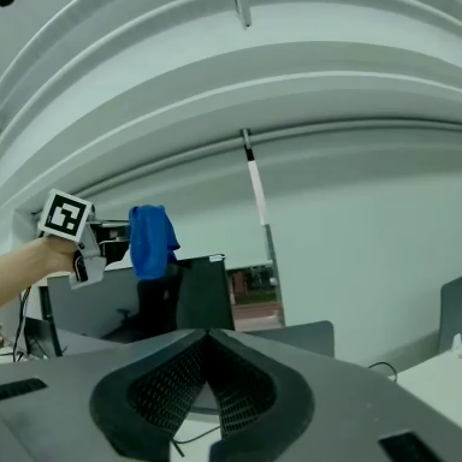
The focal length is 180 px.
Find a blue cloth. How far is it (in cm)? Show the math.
Position in the image: (153, 238)
Edges: (153, 205), (155, 278)
Size in the image = √((155 - 153)² + (278 - 205)²) = 73 px
Physical size ≈ 13.6 cm
Distance = focal length · physical size / size in the image = 180 · 13.6 / 73 = 33.5 cm
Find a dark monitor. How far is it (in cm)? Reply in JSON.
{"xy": [122, 309], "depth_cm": 41.2}
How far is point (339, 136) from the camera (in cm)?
69.9
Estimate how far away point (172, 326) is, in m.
0.37
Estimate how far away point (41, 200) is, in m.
1.07
